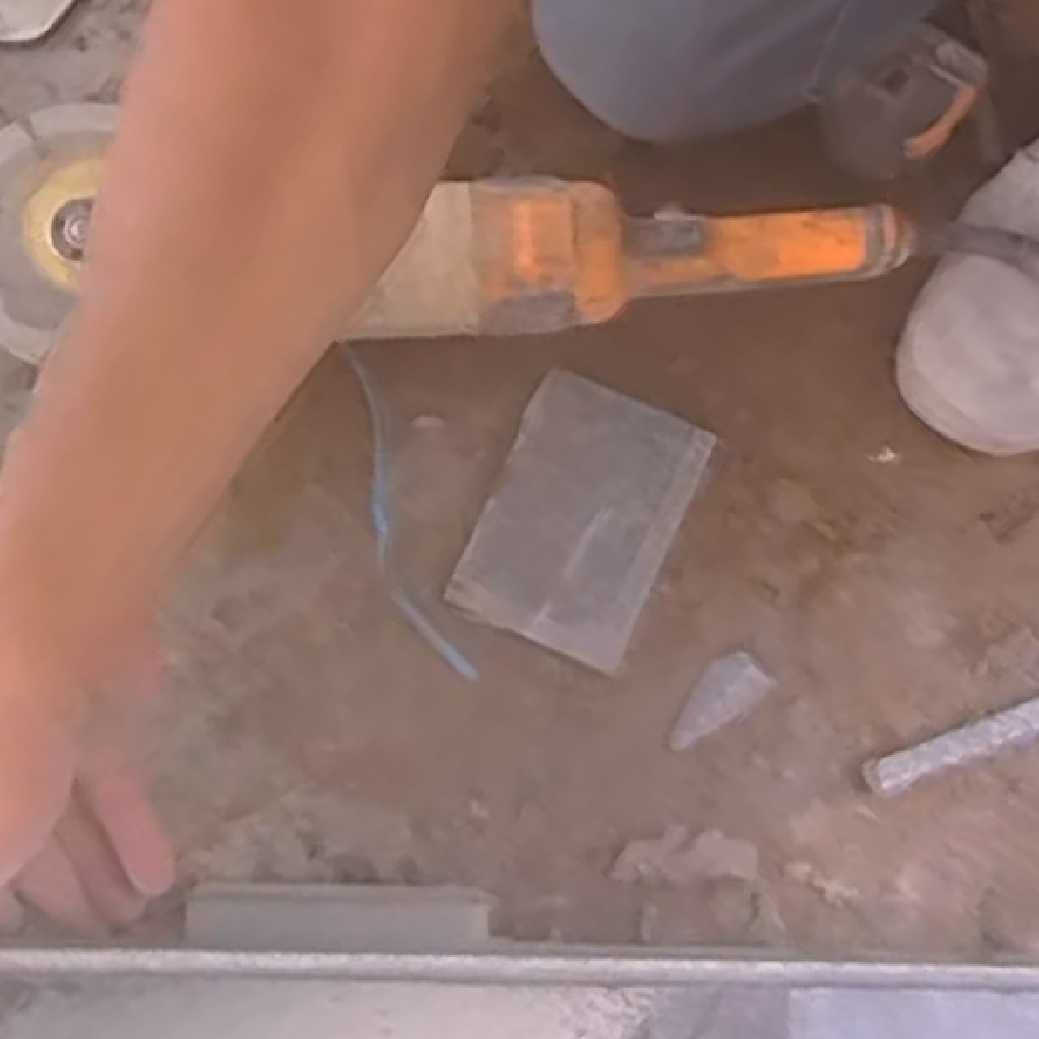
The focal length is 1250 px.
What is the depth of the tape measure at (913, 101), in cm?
60.8
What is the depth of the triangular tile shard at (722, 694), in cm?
57.7
